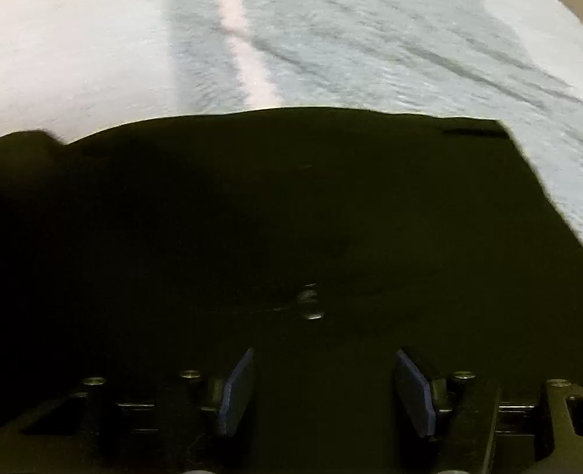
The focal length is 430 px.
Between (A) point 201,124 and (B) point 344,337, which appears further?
(A) point 201,124

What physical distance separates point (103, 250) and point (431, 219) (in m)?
0.131

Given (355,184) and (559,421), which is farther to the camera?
(355,184)

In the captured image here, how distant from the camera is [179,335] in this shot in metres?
0.138

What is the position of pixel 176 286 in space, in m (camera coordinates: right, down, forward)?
(-0.040, 0.017, 0.148)

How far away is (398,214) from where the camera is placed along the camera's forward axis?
17.6 cm

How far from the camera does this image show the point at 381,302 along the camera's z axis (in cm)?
15.2

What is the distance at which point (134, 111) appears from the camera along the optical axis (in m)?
0.220

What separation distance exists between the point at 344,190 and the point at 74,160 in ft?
0.431

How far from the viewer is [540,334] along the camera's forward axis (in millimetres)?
153

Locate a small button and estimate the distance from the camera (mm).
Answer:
(309, 300), 150 mm

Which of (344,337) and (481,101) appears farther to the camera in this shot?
(481,101)

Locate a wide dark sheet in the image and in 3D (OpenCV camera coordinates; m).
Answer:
(267,227), at (-0.009, -0.003, 0.164)

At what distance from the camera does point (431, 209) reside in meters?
0.181

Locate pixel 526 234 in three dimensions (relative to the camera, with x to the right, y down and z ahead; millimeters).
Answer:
(108, -2, 182)

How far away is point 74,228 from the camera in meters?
0.154

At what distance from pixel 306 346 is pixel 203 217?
0.062 metres

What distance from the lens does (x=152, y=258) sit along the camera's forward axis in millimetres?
152

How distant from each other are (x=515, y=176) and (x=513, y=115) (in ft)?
0.211
